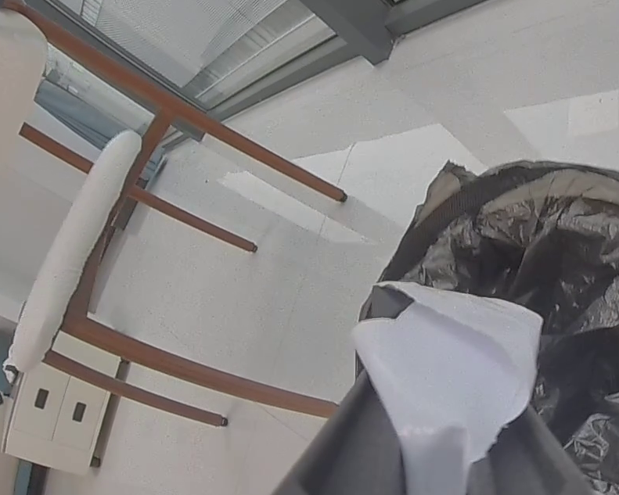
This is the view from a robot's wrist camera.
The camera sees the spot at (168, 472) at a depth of one hundred four centimetres.
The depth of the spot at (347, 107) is ninety-nine centimetres.
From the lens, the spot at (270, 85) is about one hundred forty-three centimetres away.
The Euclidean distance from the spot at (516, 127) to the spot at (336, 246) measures forty-one centimetres.
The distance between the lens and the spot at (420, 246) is twenty-seven centimetres.
